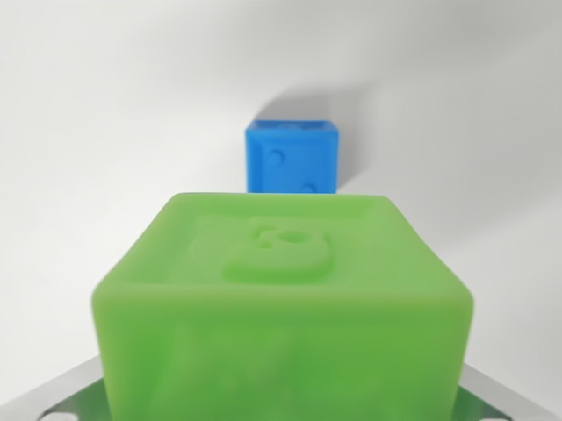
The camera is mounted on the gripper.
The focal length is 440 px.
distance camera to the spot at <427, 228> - 324 mm.
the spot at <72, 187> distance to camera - 317 mm.
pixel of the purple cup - No purple cup visible.
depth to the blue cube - 260 mm.
